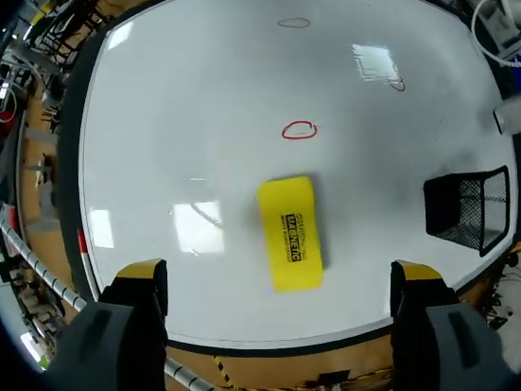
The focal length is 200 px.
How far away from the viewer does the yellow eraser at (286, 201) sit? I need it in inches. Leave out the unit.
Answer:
6.9
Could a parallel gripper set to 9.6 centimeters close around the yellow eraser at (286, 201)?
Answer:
yes
